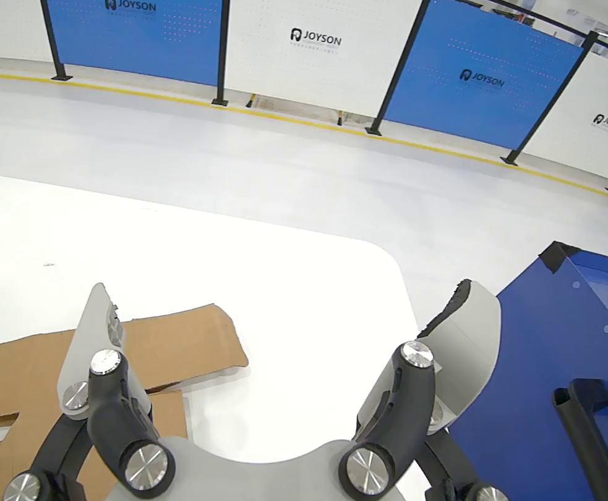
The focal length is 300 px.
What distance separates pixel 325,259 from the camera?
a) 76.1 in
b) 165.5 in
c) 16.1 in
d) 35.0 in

c) 16.1 in

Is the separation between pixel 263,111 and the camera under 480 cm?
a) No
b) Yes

b) Yes

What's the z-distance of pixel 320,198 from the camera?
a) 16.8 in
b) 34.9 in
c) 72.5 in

c) 72.5 in

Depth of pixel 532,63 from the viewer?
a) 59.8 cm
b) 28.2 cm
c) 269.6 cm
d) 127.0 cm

c) 269.6 cm

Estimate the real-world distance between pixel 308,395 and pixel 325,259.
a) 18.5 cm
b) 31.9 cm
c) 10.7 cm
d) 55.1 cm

a) 18.5 cm

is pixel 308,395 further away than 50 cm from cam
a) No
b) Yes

a) No

